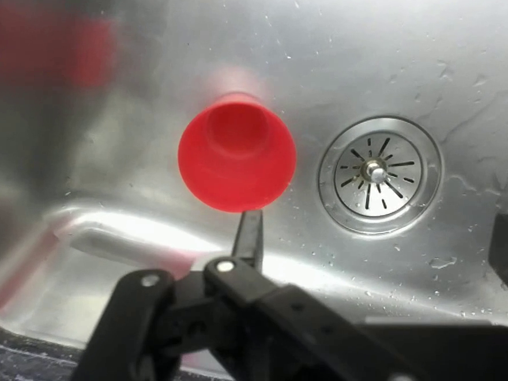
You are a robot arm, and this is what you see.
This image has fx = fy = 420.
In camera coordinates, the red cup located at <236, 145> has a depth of 35cm.
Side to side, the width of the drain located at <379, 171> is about 11cm.
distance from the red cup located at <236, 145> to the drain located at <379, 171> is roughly 13cm
